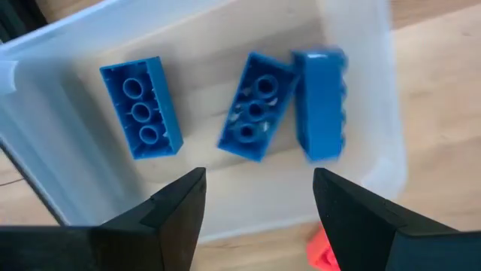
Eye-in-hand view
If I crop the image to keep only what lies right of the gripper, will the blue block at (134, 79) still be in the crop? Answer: No.
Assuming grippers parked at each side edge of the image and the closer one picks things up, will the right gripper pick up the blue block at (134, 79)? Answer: No.
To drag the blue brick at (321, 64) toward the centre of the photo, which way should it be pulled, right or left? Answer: Left.
